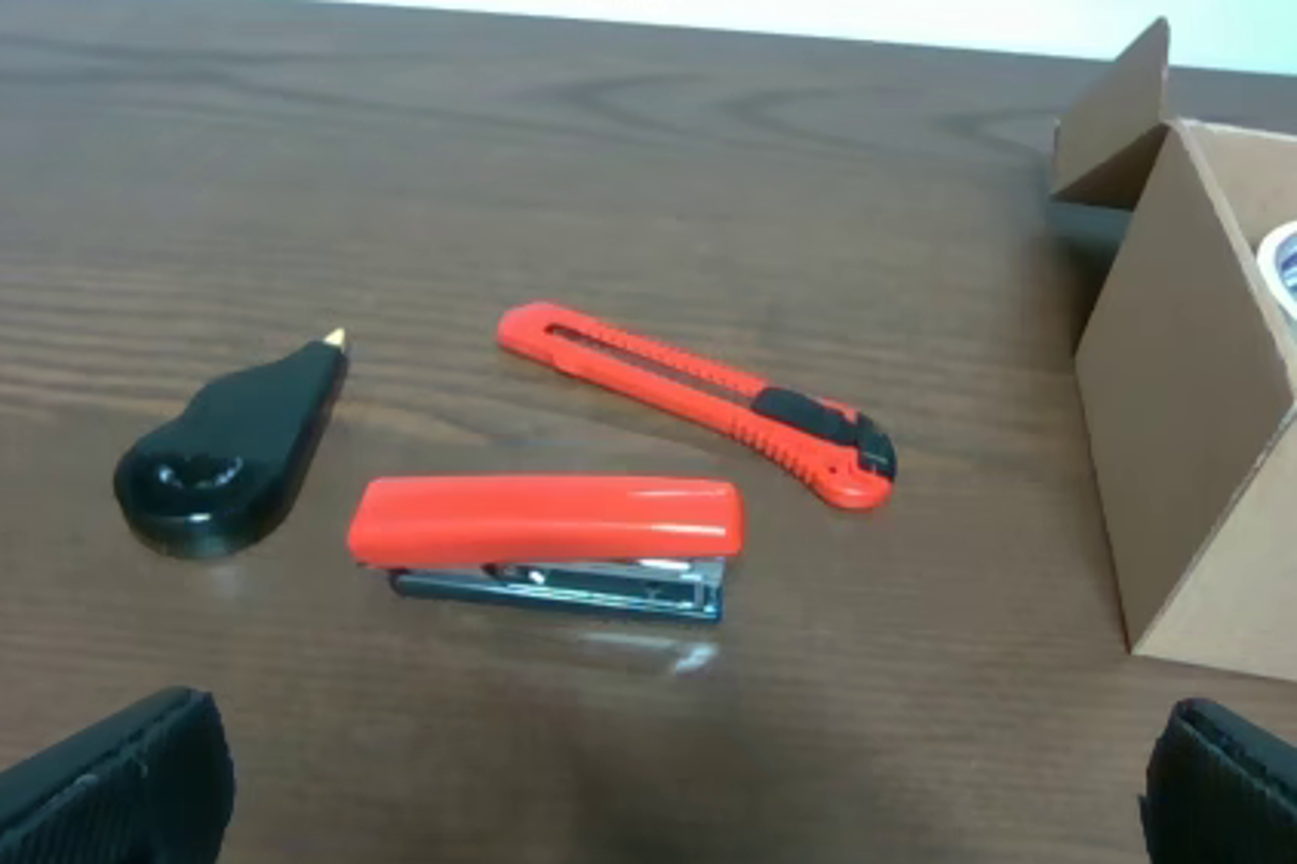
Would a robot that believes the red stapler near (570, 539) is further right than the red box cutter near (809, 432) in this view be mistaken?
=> yes
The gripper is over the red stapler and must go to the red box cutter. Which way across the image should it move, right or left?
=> right
